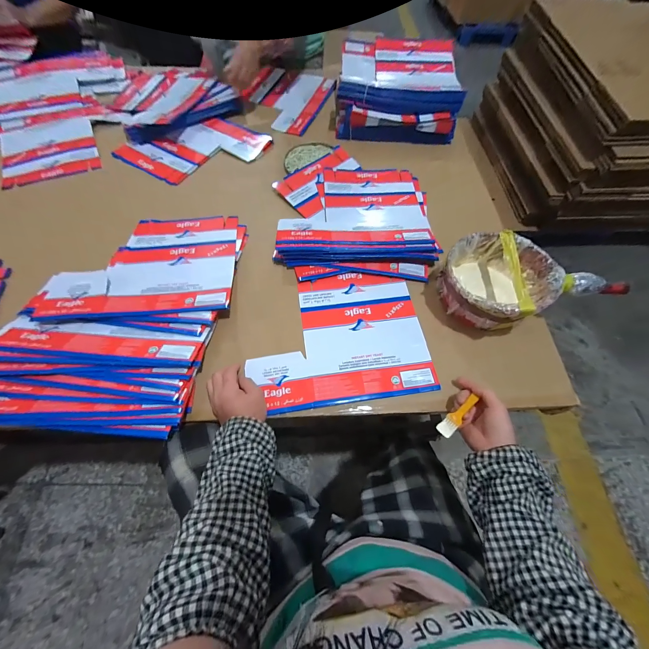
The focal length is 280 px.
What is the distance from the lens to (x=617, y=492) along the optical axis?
1095mm

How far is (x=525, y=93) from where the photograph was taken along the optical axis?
1563mm

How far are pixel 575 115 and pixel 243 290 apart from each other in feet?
5.75

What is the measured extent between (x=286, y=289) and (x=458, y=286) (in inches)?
13.27

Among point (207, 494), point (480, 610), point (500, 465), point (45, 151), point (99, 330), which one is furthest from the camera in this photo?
point (45, 151)

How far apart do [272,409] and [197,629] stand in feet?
0.92

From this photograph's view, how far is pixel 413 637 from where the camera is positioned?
0.19m

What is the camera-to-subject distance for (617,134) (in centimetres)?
114.8

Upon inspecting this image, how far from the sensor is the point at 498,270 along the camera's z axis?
0.60 metres

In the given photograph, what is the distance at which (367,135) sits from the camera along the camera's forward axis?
834 millimetres

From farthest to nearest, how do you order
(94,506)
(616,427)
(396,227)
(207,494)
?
(616,427) > (94,506) > (396,227) > (207,494)

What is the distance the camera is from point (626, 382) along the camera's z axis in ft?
4.20

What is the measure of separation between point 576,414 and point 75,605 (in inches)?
80.77

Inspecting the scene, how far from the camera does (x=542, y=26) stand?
4.856 feet

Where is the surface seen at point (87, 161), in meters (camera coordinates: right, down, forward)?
(-0.654, -0.449, 0.775)

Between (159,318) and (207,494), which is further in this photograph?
(159,318)

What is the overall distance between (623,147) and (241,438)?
5.895 ft

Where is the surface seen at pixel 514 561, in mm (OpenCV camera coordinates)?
(220, 274, 325)

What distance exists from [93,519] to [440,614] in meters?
1.34

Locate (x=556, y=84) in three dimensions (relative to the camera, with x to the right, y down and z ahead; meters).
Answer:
(1.160, -1.200, 1.407)

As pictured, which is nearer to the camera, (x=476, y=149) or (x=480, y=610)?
(x=480, y=610)

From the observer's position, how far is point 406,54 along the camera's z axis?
882 millimetres

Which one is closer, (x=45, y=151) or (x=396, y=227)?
(x=396, y=227)
